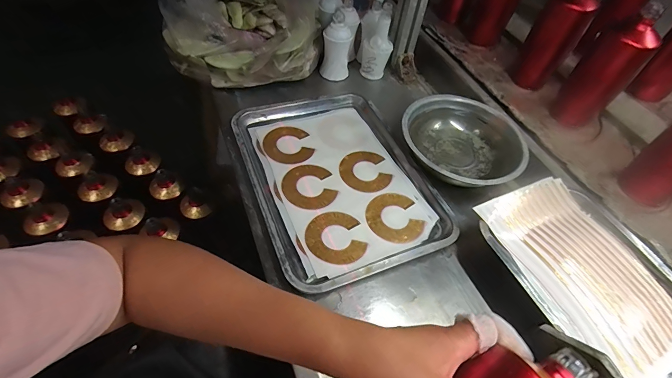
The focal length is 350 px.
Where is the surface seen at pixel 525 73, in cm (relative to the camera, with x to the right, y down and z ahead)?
(38.8, -23.6, 70.9)

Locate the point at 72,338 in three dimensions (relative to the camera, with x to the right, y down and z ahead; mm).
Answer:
(-189, 107, 248)

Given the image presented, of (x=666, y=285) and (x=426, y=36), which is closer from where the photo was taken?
(x=666, y=285)

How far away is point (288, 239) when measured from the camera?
46.0 cm

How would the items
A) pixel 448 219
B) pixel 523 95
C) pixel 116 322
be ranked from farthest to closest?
pixel 523 95
pixel 448 219
pixel 116 322

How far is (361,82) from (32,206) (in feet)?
2.40

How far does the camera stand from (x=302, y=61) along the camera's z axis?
649 millimetres

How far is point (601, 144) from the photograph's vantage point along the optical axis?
24.85 inches

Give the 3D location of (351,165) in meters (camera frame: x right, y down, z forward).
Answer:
(0.025, -0.037, 0.562)

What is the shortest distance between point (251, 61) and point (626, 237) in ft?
2.07

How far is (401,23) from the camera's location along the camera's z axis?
0.68 m

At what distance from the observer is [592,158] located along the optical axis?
60.8cm

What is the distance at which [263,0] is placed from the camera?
66.6 cm

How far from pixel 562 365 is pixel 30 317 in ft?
1.19

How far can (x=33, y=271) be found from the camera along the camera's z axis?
225 mm

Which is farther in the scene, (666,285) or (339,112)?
(339,112)

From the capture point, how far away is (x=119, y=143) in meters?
0.84

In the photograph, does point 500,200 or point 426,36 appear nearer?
point 500,200

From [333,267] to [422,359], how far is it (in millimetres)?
222

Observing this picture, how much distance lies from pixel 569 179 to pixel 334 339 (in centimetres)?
49.4

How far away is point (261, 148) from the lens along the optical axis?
559 millimetres

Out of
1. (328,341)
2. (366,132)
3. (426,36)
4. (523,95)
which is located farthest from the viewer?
(426,36)

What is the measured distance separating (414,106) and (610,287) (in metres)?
0.37
